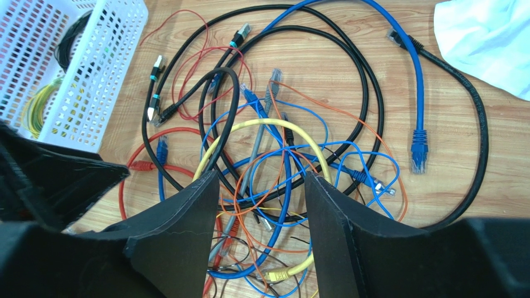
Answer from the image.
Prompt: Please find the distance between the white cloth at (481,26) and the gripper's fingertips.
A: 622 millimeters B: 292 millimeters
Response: B: 292 millimeters

